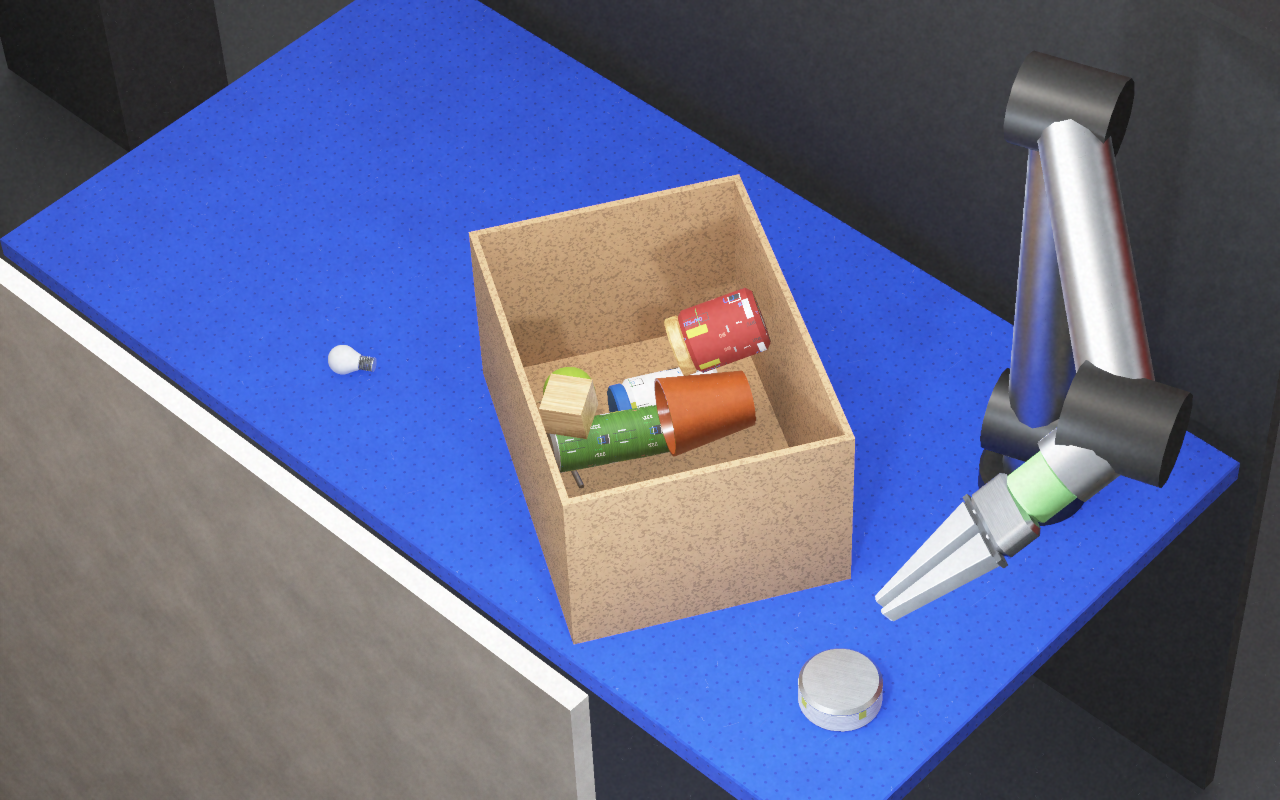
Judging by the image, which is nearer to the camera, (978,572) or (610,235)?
(978,572)

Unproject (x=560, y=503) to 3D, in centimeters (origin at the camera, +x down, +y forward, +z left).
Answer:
(10.2, 299.1, 7.8)

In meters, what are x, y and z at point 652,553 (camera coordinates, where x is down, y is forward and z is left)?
(0.155, 3.068, -0.013)

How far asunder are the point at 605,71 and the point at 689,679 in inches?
38.42

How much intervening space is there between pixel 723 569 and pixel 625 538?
0.433 ft

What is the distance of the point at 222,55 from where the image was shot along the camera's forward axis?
4.64 meters

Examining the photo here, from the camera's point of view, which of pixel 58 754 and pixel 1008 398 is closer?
pixel 1008 398

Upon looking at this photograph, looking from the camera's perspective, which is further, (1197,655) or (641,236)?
(1197,655)

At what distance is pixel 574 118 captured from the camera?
12.081ft

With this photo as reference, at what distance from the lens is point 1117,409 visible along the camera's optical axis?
2.67 metres

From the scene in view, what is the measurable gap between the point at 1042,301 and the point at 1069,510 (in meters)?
0.30

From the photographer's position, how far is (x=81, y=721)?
129.04 inches

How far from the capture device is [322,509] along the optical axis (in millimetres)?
2520

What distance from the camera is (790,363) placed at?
320.6cm

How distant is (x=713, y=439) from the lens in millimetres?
3167

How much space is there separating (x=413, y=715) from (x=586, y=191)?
3.688ft

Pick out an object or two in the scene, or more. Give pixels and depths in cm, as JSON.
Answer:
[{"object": "can", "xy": [840, 689], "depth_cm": 304.6}, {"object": "jar", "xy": [717, 332], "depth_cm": 312.7}]

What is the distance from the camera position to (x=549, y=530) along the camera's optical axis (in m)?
3.12
